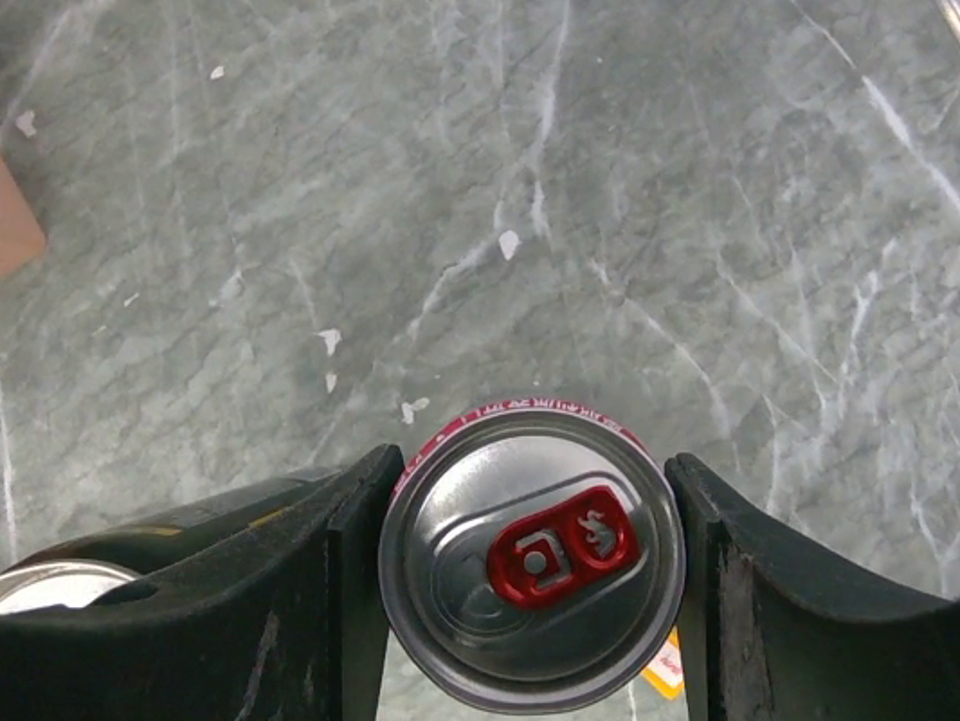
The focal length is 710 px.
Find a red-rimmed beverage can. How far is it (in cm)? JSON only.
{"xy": [532, 557], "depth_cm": 12.1}
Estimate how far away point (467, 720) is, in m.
0.264
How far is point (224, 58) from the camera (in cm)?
27.6
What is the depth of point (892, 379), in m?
0.272
